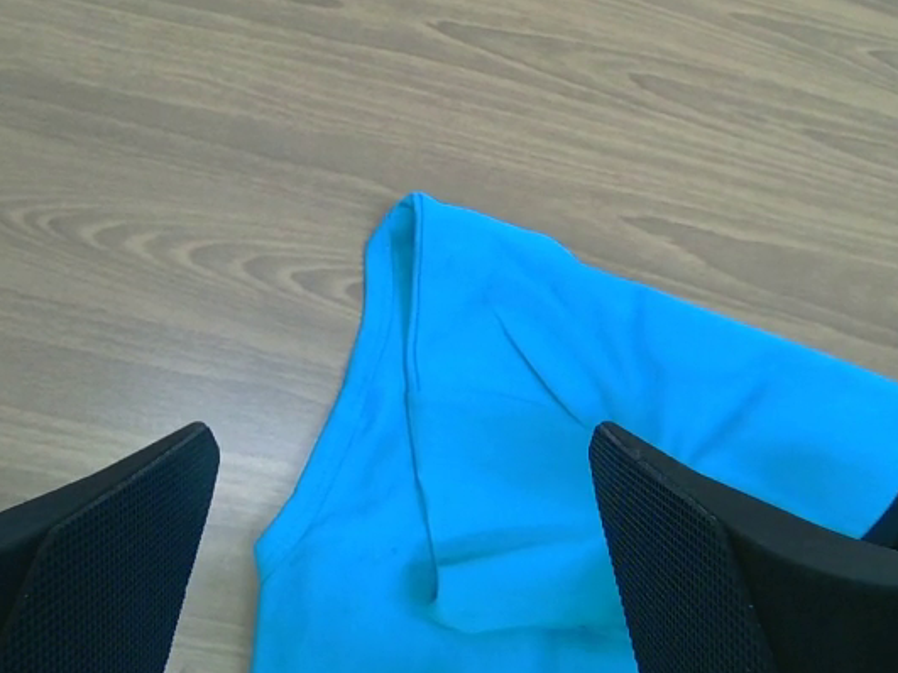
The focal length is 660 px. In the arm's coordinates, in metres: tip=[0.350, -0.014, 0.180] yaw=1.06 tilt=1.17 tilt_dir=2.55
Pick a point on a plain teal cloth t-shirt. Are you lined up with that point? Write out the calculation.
Plain teal cloth t-shirt: pixel (440, 611)
Spot straight below the gripper: (349, 495)
Offset right in the image ≈ 0.042 m
Offset up in the image ≈ -0.051 m
Image right, in the arm's axes = (cos(yaw), sin(yaw)) = (cos(1.06), sin(1.06)) = (0.489, 0.872)
Image up, in the arm's axes = (-sin(yaw), cos(yaw)) = (-0.872, 0.489)
Move = offset right * image right + offset up * image up = 0.042 * (0.489, 0.872) + (-0.051) * (-0.872, 0.489) = (0.065, 0.012) m
New position = tip + move = (0.350, -0.014) + (0.065, 0.012) = (0.415, -0.002) m
Distance to move = sqrt(0.065^2 + 0.012^2) = 0.066 m
Lined up (within 0.02 m)? 0.066 >= 0.02, so no
